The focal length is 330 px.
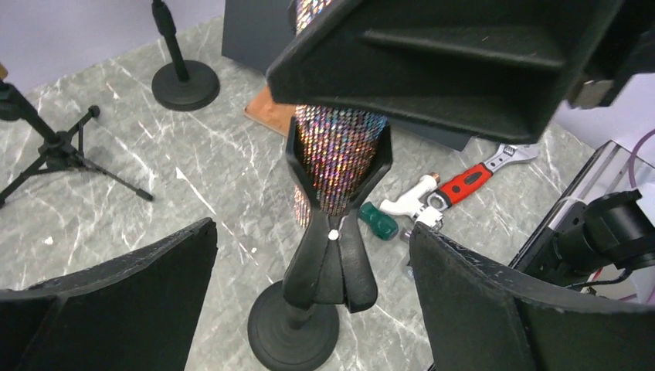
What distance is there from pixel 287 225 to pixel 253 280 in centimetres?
8.8

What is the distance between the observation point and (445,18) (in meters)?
0.081

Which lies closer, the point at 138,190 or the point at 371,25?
the point at 371,25

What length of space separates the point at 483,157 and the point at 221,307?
0.477m

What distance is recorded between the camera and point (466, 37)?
0.081 m

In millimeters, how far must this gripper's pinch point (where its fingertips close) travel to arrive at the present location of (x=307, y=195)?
21

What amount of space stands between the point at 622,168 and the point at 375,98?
0.720 meters

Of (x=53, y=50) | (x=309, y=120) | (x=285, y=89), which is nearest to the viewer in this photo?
(x=285, y=89)

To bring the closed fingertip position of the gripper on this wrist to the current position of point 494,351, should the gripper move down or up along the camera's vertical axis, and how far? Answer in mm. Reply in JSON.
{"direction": "down", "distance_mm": 20}

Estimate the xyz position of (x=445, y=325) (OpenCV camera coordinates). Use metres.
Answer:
(0.038, 0.044, 0.107)

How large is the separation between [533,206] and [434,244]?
512 millimetres

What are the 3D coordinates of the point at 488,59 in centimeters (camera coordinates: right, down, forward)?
(3.9, -3.0, 7.9)

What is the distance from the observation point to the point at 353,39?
0.290ft

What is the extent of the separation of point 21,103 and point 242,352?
1.190ft

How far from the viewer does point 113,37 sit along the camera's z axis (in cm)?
57.2

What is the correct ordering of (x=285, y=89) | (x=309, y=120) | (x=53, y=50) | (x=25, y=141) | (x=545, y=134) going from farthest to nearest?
(x=545, y=134) > (x=53, y=50) > (x=25, y=141) > (x=309, y=120) > (x=285, y=89)

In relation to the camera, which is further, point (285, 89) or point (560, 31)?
point (285, 89)

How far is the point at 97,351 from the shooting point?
0.073 m

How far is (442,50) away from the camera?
3.20 inches

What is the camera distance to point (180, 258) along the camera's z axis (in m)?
0.113

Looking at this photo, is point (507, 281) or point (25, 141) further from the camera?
point (25, 141)

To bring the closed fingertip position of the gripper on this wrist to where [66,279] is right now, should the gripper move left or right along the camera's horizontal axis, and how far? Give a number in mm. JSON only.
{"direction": "left", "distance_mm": 59}

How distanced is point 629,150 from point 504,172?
0.275 meters

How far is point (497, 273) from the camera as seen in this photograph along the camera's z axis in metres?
0.087

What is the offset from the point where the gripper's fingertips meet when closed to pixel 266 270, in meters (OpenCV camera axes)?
(-0.072, 0.091, 0.285)

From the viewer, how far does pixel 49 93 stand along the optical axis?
534mm

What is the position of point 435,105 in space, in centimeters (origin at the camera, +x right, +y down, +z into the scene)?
(3.2, -2.4, 9.7)
